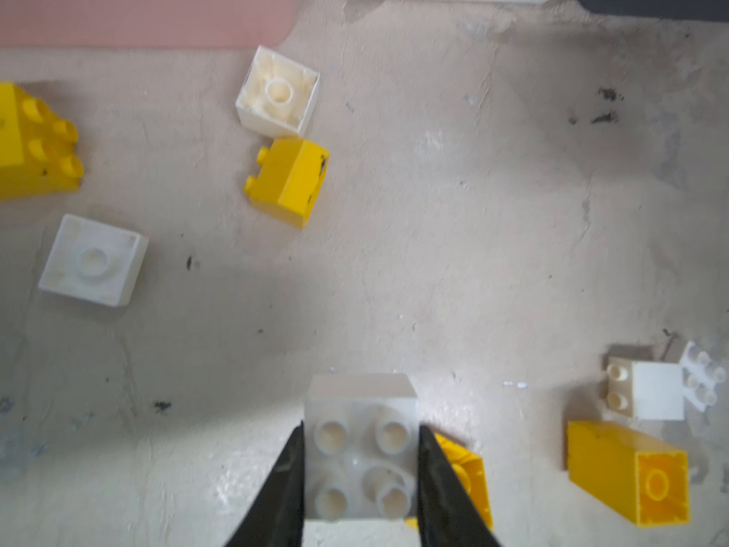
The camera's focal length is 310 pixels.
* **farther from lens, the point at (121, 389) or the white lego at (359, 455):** The point at (121, 389).
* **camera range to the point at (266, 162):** 15 centimeters.
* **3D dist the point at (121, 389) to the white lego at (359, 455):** 13 centimeters.
